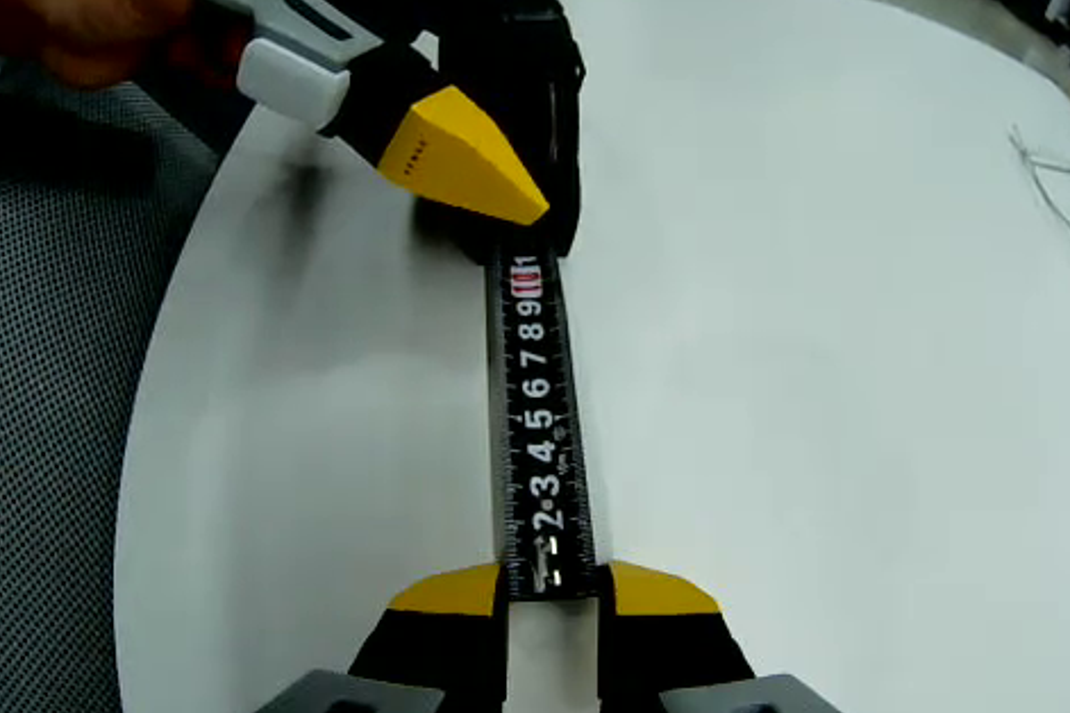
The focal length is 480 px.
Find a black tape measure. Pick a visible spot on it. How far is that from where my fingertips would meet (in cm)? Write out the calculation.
Where the fingertips would meet: at (569, 544), depth ≈ 12.5 cm
Black tape measure: at (546, 541), depth ≈ 10.9 cm
Ahead = object depth − fingertip depth = 10.9 − 12.5 = -1.6 cm
Right of the fingertips ≈ -0.6 cm
Down from the fingertips ≈ -0.9 cm
Total distance = √(ahead² + right² + down²) = √((-1.6)² + (-0.6)² + (-0.9)²) = 1.9 cm
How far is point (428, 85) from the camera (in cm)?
13.0
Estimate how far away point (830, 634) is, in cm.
10.9
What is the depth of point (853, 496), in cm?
13.1
